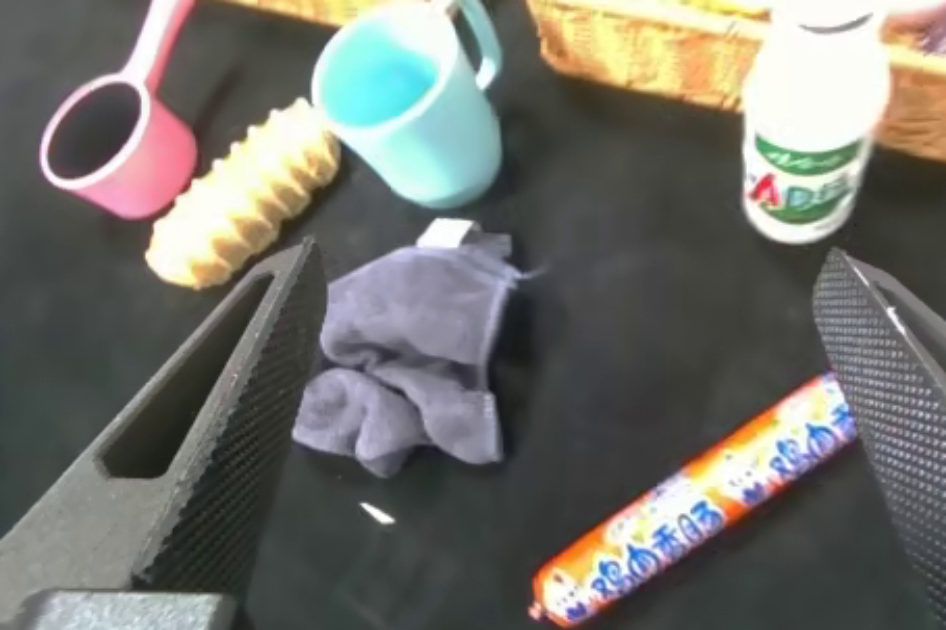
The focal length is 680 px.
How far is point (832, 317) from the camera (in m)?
0.119
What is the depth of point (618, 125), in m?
0.385
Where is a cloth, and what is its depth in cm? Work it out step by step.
Pixel: (402, 398)
Edges: (395, 470), (416, 249)
Size in the image = sqrt((416 - 395)^2 + (470 - 249)^2) = 222 px
True size: about 11.3 cm
Distance = focal length * true size / size in the image = 680 * 11.3 / 222 = 34.6 cm
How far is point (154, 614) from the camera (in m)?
0.064
